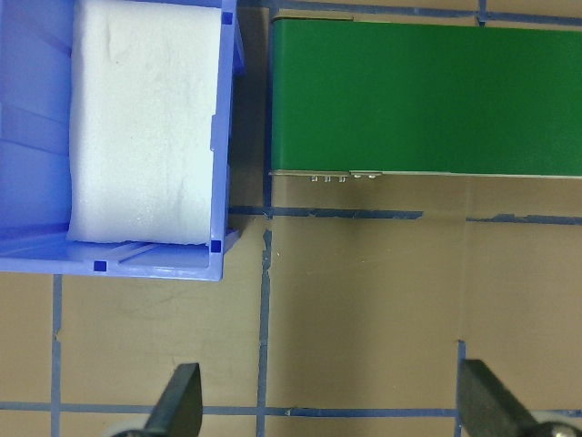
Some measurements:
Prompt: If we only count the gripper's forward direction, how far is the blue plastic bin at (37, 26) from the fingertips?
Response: 25.3 centimeters

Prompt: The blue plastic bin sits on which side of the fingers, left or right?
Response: left

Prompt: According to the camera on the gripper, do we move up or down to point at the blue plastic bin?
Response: up

